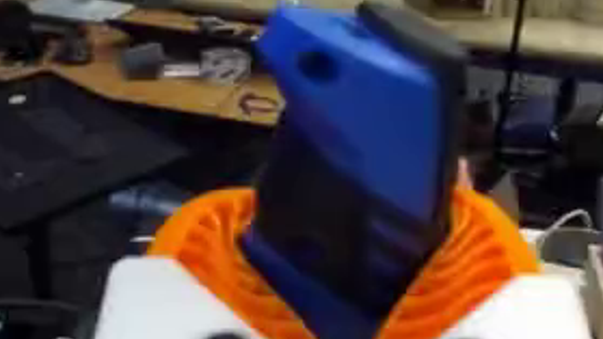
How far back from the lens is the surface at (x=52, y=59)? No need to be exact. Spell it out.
one hundred sixty-one centimetres
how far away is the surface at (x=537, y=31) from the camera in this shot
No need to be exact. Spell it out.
two hundred twelve centimetres
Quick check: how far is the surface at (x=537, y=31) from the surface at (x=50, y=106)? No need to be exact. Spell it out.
one hundred forty-four centimetres
